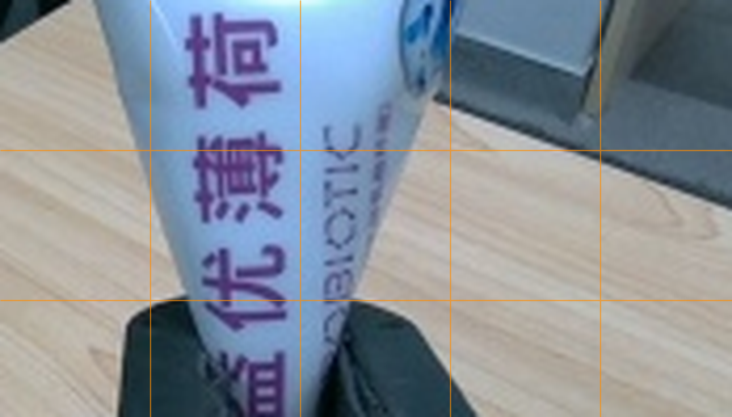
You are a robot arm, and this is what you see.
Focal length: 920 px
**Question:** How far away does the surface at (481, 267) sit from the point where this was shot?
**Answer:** ~31.9 centimetres

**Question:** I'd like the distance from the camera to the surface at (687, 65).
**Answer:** ~160.3 centimetres

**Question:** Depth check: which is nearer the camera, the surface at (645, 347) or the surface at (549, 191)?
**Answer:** the surface at (645, 347)

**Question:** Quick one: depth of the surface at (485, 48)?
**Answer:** ~148.7 centimetres

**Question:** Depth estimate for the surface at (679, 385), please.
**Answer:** ~28.9 centimetres

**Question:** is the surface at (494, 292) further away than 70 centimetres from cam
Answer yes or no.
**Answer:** no

